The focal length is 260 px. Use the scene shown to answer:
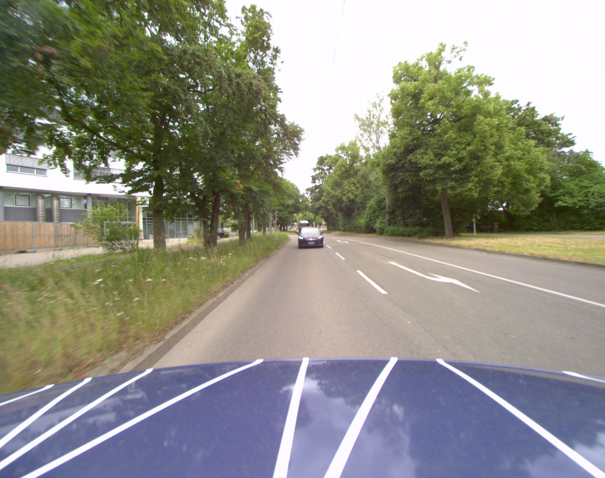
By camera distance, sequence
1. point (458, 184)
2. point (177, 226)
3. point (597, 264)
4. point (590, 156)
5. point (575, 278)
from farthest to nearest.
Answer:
point (177, 226)
point (590, 156)
point (458, 184)
point (597, 264)
point (575, 278)

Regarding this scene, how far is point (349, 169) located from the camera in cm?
3651

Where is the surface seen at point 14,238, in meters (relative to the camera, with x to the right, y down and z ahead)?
(-19.04, -0.04, 17.60)

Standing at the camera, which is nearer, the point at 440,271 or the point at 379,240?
the point at 440,271

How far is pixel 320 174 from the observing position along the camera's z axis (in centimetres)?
5245

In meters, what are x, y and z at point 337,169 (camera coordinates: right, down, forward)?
(5.19, -10.12, 37.66)

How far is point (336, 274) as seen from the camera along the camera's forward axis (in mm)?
9240

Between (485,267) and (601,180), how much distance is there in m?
20.9

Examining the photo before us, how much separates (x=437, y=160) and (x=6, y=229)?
27.6 meters

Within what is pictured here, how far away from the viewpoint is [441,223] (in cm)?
2071

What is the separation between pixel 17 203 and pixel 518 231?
5441cm

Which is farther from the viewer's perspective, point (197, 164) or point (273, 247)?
point (273, 247)

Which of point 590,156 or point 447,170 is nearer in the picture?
point 447,170

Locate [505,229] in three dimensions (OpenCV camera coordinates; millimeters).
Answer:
(22580, -1060, 28504)

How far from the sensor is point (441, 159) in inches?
613

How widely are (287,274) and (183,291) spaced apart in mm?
4234

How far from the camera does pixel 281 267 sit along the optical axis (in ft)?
35.9

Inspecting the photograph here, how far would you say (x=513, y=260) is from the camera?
10.7 metres

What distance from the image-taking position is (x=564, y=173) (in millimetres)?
22576

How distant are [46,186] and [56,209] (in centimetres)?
279

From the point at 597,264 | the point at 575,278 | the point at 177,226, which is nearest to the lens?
the point at 575,278

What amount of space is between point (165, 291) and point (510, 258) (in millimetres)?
12926

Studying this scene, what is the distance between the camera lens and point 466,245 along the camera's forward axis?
15.1m
